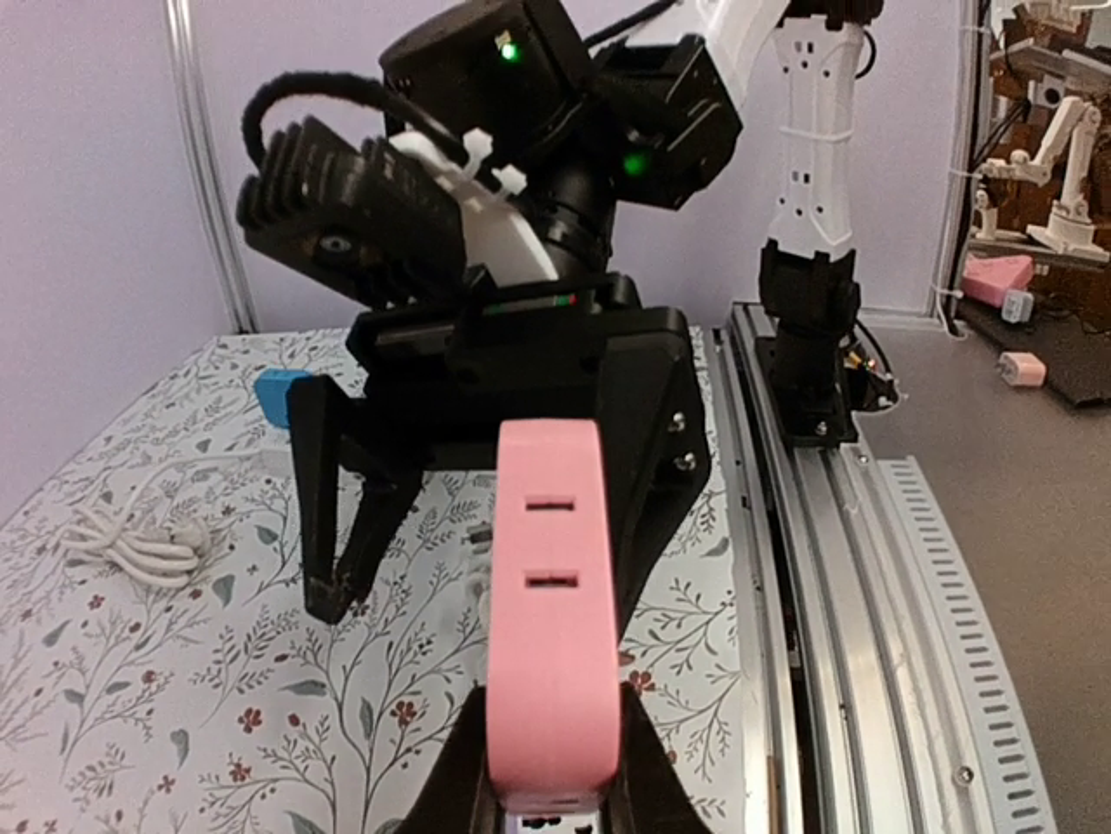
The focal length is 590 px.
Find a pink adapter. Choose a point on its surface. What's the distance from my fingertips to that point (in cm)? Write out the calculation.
Where the fingertips would meet: at (552, 715), depth ≈ 9.3 cm
Pink adapter: at (552, 695), depth ≈ 6.7 cm
Forward = object depth - fingertip depth = 6.7 - 9.3 = -2.6 cm
Right of the fingertips ≈ 0.0 cm
Down from the fingertips ≈ -1.7 cm
Straight-line distance = √(forward² + right² + down²) = √((-2.6)² + 0.0² + (-1.7)²) = 3.1 cm
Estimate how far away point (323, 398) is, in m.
0.180
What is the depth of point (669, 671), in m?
0.307
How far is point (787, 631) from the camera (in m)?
0.329
